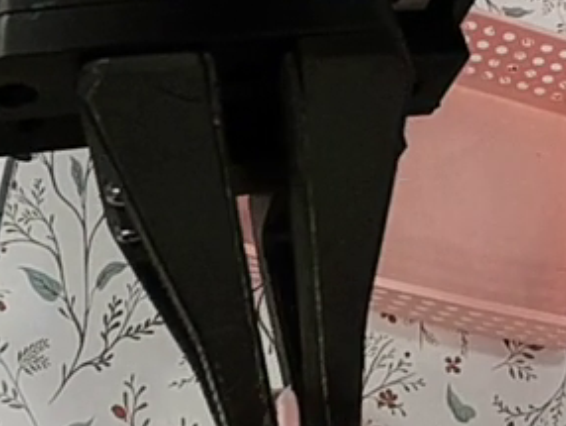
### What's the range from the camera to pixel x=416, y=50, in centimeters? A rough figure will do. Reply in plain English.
Looking through the camera, pixel x=416, y=50 is about 13 cm away.

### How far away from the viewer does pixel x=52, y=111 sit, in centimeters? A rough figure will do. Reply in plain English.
The distance from the camera to pixel x=52, y=111 is 11 cm.

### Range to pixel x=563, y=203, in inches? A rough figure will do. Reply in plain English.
In this image, the depth of pixel x=563, y=203 is roughly 19 in.

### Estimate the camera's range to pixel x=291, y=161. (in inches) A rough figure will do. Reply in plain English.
Pixel x=291, y=161 has a depth from the camera of 4 in.

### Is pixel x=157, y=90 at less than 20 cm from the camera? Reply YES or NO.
YES

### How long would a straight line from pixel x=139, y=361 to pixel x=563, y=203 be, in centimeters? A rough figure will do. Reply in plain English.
A straight line from pixel x=139, y=361 to pixel x=563, y=203 would be 32 cm long.

